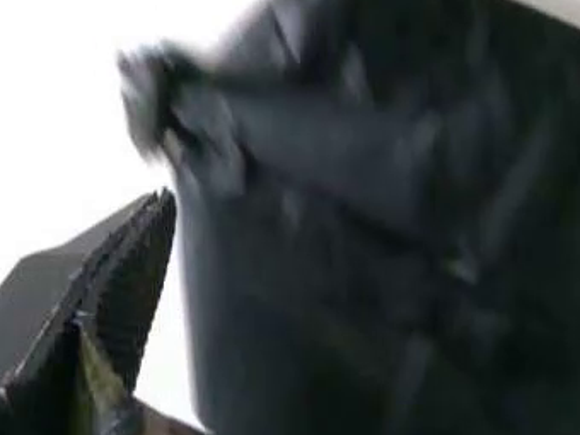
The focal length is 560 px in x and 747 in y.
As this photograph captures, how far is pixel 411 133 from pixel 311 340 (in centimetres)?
14.0

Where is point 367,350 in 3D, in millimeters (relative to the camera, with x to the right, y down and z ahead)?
(57, 72, 401)

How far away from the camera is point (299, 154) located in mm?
393

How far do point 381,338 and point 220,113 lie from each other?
0.572 feet

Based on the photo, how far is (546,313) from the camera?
0.352 meters

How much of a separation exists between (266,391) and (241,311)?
50 mm

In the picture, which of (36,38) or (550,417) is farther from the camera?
(36,38)

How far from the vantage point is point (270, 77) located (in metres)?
0.394

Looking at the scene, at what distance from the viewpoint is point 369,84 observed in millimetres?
357

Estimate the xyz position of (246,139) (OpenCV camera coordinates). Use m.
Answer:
(-0.032, -0.044, 0.413)

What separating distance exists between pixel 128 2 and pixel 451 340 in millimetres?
340

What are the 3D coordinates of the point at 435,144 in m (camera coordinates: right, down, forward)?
(0.094, -0.035, 0.347)

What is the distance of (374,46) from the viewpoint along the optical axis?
0.348m

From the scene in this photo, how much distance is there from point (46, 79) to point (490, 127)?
0.420 m

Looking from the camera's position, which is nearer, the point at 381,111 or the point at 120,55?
the point at 381,111

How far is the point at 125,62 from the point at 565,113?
368 mm

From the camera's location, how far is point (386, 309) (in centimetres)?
38.8

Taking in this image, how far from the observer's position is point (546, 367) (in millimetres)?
362

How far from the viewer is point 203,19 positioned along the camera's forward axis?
0.458 m

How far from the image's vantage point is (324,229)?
15.53 inches

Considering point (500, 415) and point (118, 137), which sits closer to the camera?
point (500, 415)
